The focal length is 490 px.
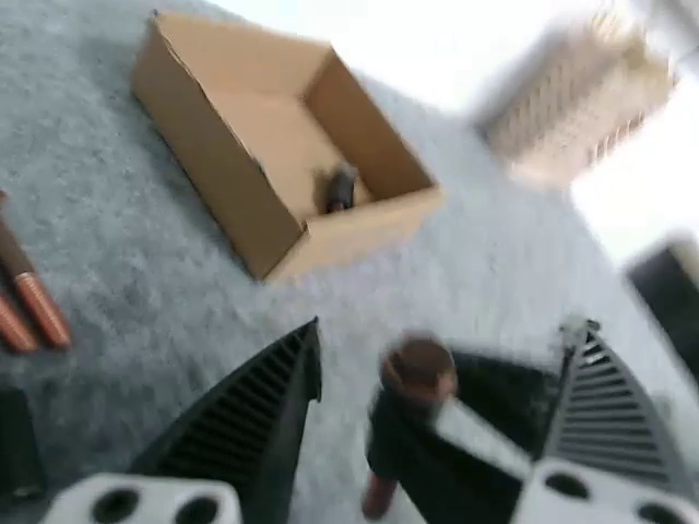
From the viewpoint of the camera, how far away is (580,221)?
64.3 cm

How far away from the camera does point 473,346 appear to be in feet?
1.136

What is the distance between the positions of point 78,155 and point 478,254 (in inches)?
12.31

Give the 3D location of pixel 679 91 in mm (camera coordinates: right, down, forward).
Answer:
(445, -230, 662)

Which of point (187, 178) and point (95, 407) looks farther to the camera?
point (187, 178)

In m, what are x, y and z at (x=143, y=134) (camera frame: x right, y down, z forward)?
(-0.118, -0.073, 0.284)

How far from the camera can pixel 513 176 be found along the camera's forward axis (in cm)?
59.6

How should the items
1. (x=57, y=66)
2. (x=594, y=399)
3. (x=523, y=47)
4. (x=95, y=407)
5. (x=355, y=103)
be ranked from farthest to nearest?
1. (x=523, y=47)
2. (x=355, y=103)
3. (x=57, y=66)
4. (x=95, y=407)
5. (x=594, y=399)

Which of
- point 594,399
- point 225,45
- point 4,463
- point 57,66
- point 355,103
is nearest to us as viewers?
point 594,399

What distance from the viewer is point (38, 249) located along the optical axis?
0.208m

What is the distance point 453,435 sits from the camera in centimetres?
28.6

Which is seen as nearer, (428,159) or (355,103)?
(355,103)

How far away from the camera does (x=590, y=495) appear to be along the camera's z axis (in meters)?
0.070

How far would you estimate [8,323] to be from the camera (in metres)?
0.179

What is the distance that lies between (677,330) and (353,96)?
3.440 ft

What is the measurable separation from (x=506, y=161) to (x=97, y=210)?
49.0cm

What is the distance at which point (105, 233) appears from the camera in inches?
9.10

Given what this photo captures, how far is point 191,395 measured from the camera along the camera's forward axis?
208 millimetres

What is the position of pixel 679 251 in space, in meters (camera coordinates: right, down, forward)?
(0.719, -0.022, 1.075)

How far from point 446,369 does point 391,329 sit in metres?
0.182

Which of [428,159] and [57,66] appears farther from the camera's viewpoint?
[428,159]

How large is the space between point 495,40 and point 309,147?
287mm

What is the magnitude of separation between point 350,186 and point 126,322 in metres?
0.179
